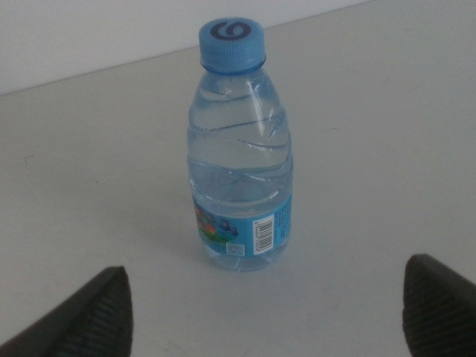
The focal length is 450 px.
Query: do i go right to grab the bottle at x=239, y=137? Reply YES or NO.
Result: NO
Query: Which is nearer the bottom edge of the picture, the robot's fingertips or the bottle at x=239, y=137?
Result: the robot's fingertips
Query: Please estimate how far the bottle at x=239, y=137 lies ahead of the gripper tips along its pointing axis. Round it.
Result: 5 inches
